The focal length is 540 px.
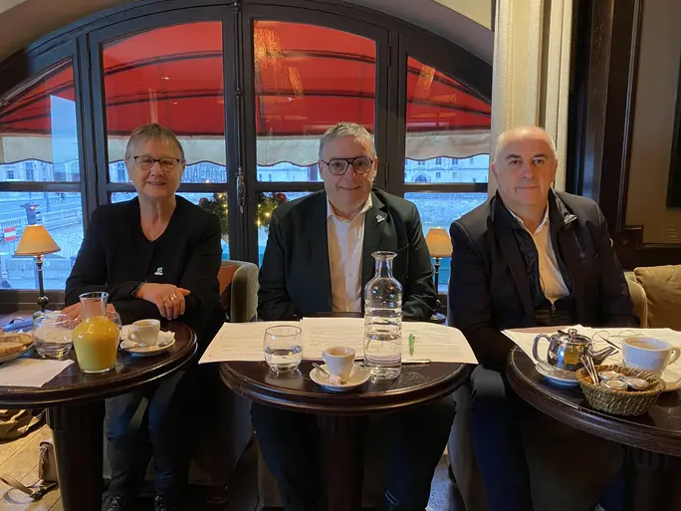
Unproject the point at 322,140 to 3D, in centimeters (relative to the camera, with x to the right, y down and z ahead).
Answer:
(-6, -40, 186)

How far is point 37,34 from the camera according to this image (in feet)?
12.1

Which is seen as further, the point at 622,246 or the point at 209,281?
the point at 622,246

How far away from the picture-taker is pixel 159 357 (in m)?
1.41

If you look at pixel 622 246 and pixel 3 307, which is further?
pixel 3 307

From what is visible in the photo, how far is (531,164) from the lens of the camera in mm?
1765

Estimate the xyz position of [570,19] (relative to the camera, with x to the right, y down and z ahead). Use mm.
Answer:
(1131, -1159, 2661)

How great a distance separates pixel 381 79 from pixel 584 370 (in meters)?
2.83

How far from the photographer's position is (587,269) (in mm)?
1767

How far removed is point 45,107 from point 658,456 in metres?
4.20

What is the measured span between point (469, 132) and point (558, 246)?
2092mm

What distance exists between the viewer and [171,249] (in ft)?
6.28

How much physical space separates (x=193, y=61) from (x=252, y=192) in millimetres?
1023

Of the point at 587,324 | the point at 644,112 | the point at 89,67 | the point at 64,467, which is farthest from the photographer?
the point at 89,67

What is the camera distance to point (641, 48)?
2399 mm

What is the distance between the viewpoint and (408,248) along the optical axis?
6.19ft

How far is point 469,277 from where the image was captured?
1.73 metres

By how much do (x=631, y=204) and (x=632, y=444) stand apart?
5.84ft

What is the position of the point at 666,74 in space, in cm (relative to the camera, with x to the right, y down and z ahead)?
(144, -80, 241)

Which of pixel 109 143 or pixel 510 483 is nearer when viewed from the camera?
pixel 510 483

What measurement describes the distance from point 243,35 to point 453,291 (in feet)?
8.60

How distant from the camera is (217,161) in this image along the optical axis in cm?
382

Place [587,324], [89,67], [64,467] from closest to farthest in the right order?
[64,467] < [587,324] < [89,67]
